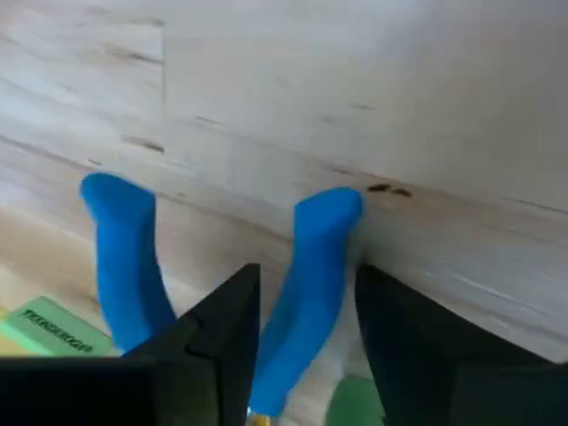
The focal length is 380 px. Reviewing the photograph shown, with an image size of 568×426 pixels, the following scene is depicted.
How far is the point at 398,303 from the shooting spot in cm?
8.0

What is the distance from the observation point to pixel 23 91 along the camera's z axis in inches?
5.08

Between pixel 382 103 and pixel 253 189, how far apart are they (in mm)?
41

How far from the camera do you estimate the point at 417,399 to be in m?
0.071

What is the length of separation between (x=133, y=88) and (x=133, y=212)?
4.0 cm

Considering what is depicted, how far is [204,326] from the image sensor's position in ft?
0.224

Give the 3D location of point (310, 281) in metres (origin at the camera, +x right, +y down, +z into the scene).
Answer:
(0.007, 0.017, 0.097)

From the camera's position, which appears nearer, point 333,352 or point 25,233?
point 333,352

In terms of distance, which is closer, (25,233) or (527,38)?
(527,38)

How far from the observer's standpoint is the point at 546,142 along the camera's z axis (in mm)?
75

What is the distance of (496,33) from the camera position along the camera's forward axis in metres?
0.071

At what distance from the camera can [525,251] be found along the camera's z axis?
8.4cm

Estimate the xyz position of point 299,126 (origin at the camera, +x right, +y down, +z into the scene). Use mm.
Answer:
(4, -21, 94)

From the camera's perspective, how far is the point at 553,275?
0.275ft

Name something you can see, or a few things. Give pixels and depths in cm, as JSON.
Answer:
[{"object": "blue-handled scissors", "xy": [301, 295], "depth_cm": 9.8}]

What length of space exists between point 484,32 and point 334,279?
61 millimetres

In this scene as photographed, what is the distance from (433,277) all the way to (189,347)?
6.2 centimetres

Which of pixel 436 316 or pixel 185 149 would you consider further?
pixel 185 149
